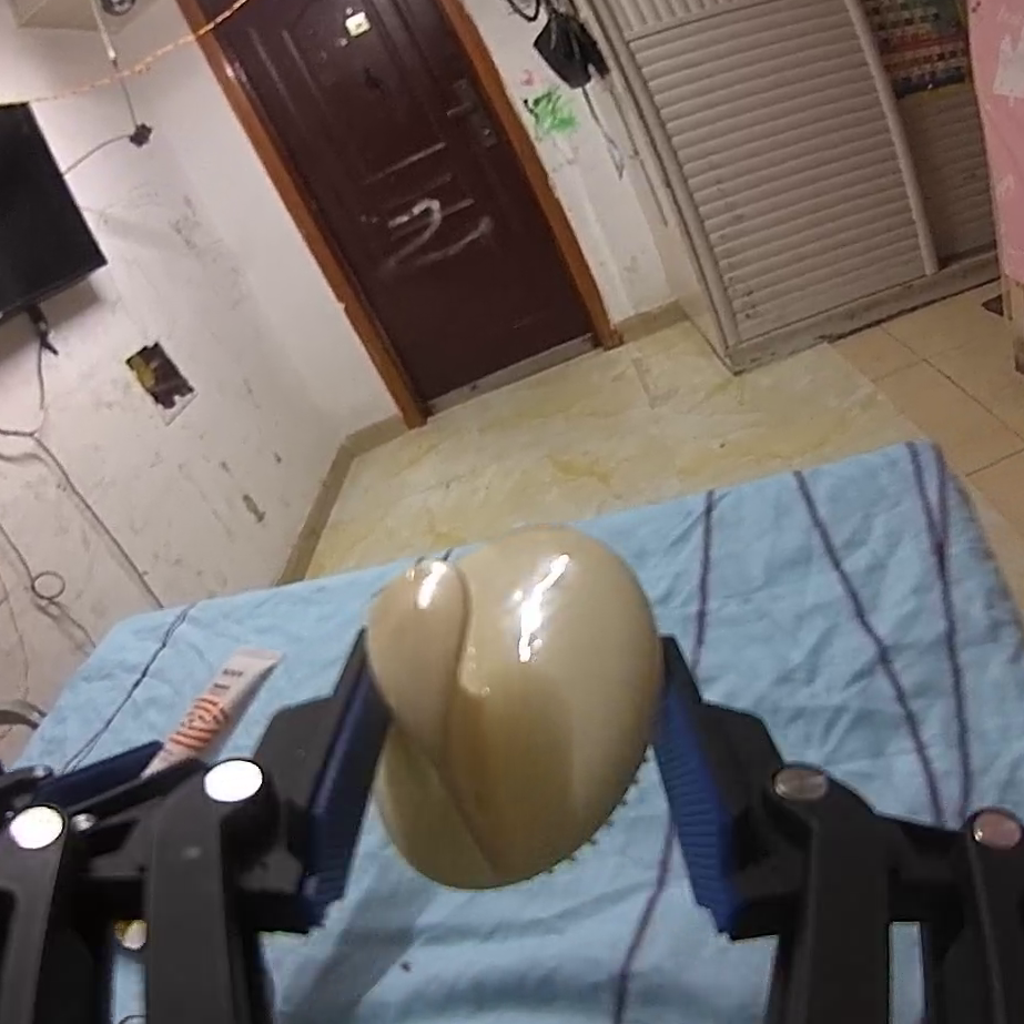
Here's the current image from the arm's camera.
1. Quick check: width of the cream heart-shaped brush seen at (516, 680), in inches?
1.6
2. The cream heart-shaped brush seen at (516, 680) — depth, in inches?
3.8
